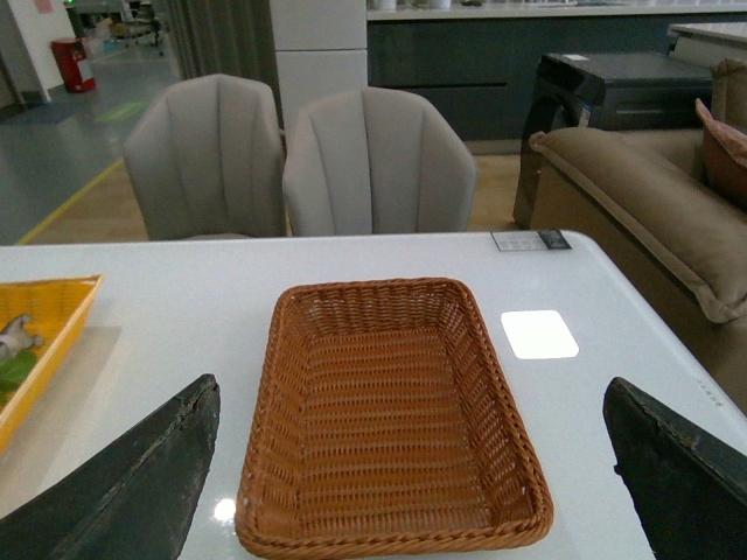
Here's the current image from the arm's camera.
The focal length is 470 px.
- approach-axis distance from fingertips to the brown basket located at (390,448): 24.3cm.
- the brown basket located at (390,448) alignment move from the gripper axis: 0.8cm right, 30.2cm down.
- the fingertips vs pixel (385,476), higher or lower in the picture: Higher.
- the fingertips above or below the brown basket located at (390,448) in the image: Above.
